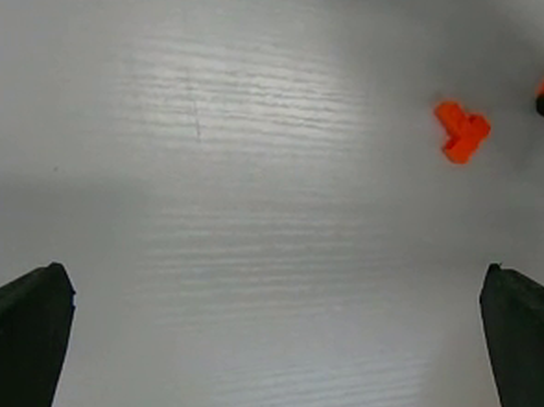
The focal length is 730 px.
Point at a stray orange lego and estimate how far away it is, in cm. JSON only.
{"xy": [469, 129], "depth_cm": 34.2}
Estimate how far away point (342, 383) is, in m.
0.34
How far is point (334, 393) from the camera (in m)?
0.34
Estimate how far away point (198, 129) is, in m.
0.30
